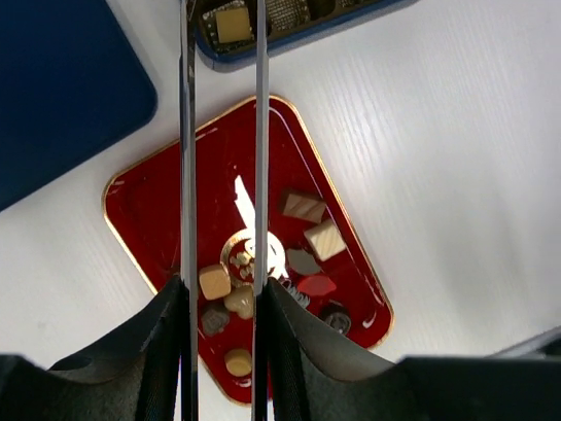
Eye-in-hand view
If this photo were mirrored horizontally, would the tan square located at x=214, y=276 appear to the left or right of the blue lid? left
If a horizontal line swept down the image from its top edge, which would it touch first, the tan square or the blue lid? the blue lid
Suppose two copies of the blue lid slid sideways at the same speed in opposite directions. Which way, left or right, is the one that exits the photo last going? right
